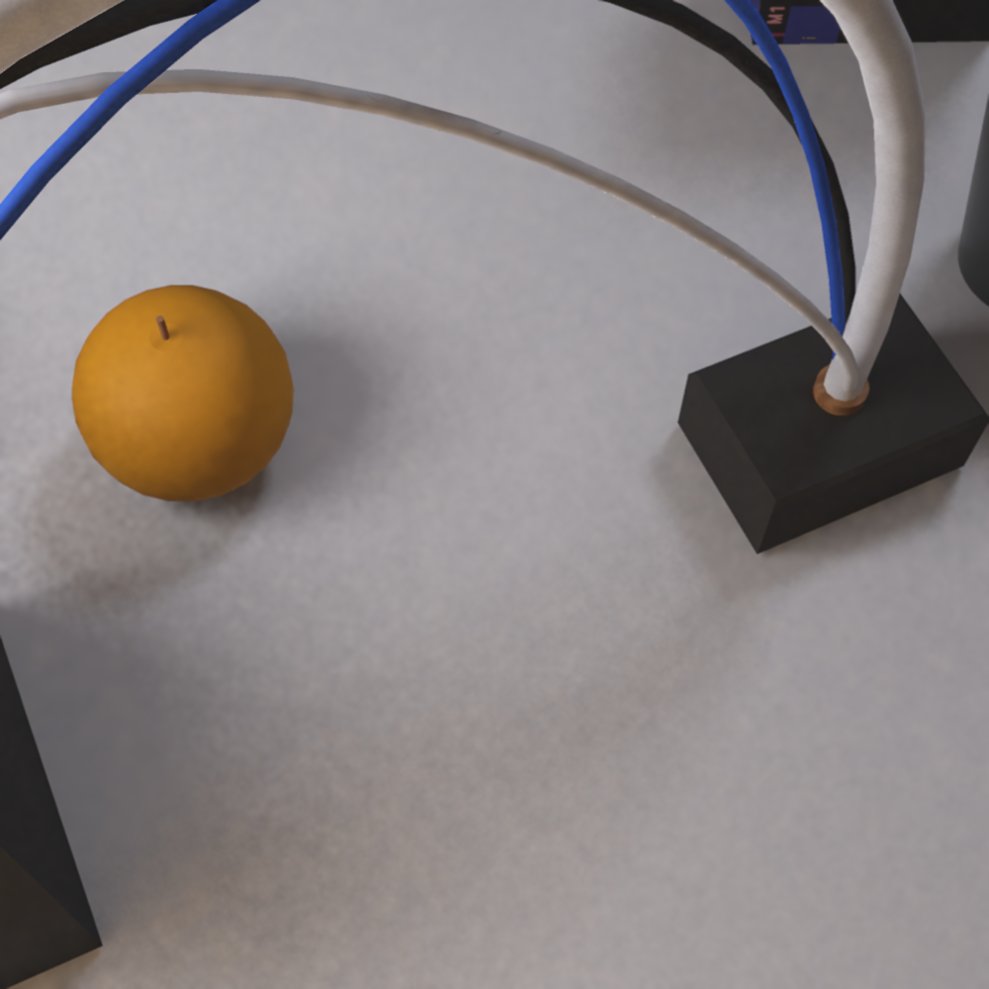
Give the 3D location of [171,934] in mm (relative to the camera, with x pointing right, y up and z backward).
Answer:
(-98, -134, -460)

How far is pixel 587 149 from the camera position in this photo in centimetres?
60.8

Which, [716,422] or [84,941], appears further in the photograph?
[716,422]

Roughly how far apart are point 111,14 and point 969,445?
35.0 cm

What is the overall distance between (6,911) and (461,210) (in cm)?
31.8

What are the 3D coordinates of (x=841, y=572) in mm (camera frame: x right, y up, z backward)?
(119, -27, -519)

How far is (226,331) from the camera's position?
488 millimetres

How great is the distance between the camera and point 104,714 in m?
0.493

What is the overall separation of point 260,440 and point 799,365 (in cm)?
18.4

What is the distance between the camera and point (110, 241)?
585mm

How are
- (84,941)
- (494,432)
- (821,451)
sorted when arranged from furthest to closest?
(494,432) → (821,451) → (84,941)

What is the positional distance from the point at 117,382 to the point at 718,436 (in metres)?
0.199

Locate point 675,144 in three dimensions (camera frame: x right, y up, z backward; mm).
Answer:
(73, 141, -610)

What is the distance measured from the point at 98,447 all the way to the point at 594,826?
0.660ft

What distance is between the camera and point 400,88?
0.623m

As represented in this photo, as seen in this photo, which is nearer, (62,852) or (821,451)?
(62,852)

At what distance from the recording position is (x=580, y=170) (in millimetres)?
361

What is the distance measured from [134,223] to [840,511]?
29.1 cm

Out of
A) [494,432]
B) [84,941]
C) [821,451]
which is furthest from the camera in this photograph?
[494,432]

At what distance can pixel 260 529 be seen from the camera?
0.526 meters

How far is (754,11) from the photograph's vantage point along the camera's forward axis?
1.164 feet

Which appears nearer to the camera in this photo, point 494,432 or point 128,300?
point 128,300

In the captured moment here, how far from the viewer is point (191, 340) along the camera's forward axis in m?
0.482
